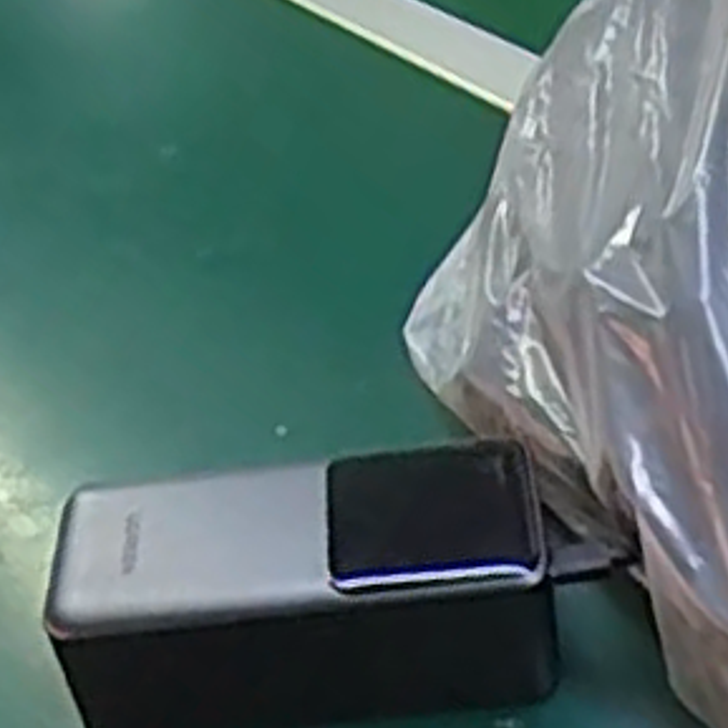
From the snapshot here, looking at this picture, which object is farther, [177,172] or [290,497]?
[177,172]

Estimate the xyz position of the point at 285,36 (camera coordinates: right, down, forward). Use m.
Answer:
(-0.039, -0.162, 0.731)

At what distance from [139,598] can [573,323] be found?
5.57 inches

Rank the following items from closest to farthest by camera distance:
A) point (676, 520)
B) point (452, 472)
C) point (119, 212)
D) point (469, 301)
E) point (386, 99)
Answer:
point (676, 520), point (452, 472), point (469, 301), point (119, 212), point (386, 99)

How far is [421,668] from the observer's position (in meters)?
0.406

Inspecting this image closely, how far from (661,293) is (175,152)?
31.0 cm

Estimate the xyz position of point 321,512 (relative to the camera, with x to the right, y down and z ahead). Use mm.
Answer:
(-11, 40, 407)

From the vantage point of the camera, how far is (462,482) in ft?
1.332

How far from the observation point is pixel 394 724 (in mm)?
413

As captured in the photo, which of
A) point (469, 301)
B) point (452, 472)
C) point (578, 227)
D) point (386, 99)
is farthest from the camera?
point (386, 99)

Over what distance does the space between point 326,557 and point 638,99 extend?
18.5 centimetres

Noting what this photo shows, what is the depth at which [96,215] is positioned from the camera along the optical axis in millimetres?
610

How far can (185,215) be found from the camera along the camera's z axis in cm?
60.3

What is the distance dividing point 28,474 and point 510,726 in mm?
193

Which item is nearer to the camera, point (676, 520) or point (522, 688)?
point (676, 520)

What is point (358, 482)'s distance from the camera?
1.363ft

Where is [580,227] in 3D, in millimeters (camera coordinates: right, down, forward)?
(66, -41, 448)

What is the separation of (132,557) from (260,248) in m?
0.208

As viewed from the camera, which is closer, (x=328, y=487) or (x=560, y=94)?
(x=328, y=487)

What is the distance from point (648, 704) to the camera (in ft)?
1.336

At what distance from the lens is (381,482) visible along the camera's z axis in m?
0.414

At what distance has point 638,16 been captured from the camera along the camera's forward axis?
20.37 inches
